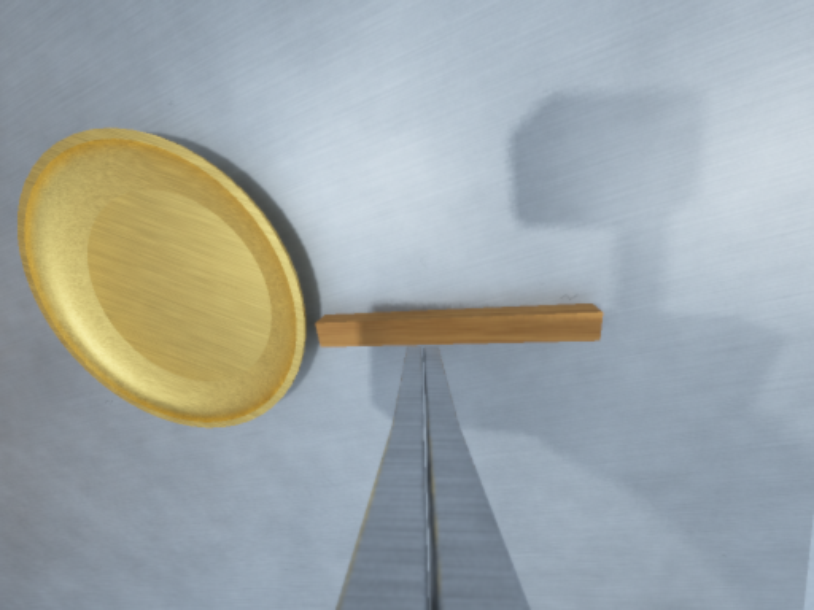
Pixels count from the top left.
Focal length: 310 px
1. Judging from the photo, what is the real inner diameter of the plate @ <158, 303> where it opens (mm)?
155
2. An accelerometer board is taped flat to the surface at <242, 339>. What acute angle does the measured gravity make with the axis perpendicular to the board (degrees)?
0
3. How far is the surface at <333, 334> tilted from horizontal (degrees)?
0
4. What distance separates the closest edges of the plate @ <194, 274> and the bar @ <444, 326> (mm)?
5
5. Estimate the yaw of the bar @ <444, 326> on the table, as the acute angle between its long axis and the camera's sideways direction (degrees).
6
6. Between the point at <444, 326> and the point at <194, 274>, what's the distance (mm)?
138
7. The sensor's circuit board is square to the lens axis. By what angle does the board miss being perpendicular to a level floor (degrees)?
68
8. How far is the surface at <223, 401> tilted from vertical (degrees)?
68
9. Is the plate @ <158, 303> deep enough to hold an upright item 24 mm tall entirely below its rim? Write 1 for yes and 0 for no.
0
